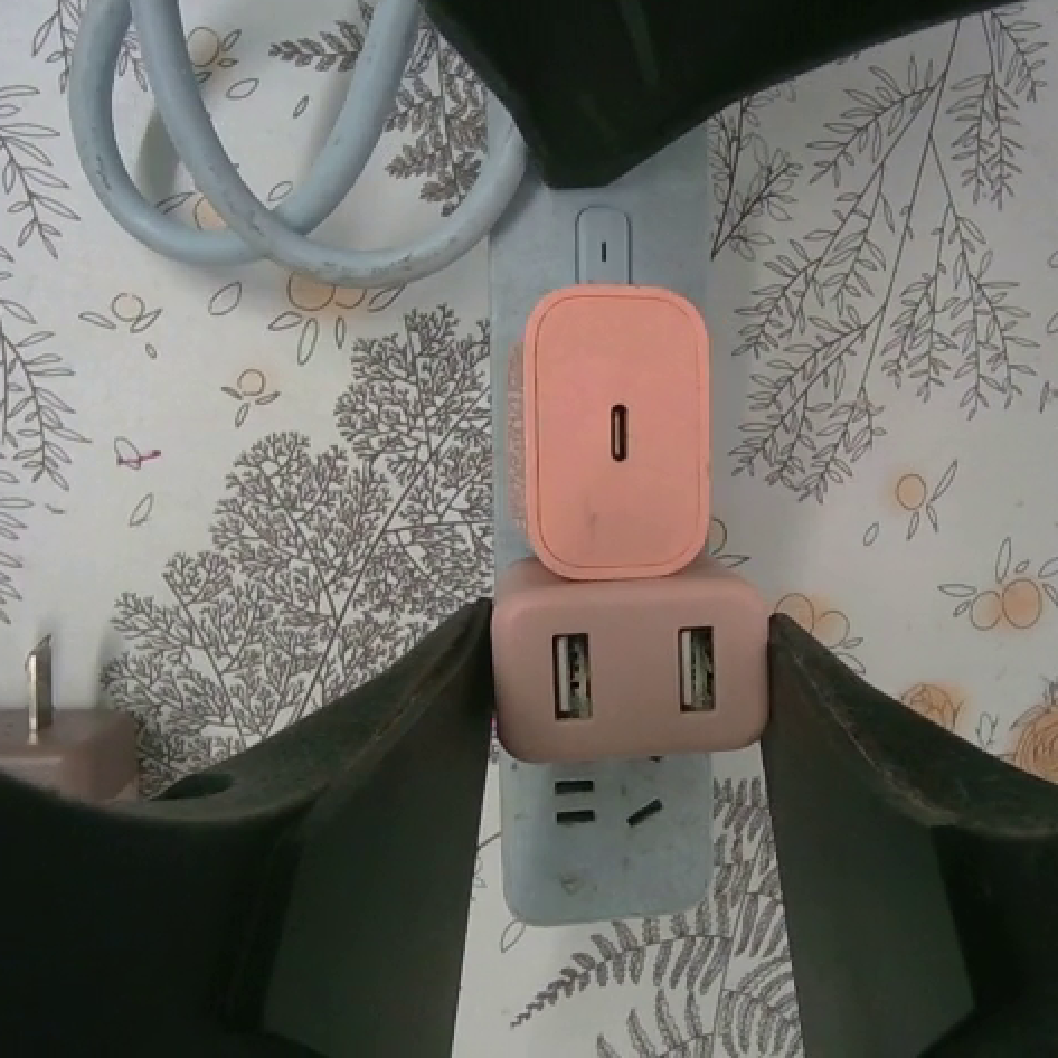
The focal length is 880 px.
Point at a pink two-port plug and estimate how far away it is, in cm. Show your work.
Pixel: (634, 683)
Endpoints: (495, 660), (766, 660)
Size in pixels = 766 − 495 = 271 px
Physical size ≈ 3.9 cm
Depth = focal length × physical size ÷ size in pixels = 880 × 3.9 ÷ 271 = 12.7 cm
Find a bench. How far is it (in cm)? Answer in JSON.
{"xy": [992, 253], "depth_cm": 21.5}
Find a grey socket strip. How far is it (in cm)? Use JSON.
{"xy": [607, 846], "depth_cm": 18.0}
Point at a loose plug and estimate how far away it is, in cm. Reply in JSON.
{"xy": [19, 734], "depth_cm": 16.6}
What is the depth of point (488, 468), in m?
0.198
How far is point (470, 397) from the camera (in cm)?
19.6
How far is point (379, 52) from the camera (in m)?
0.148
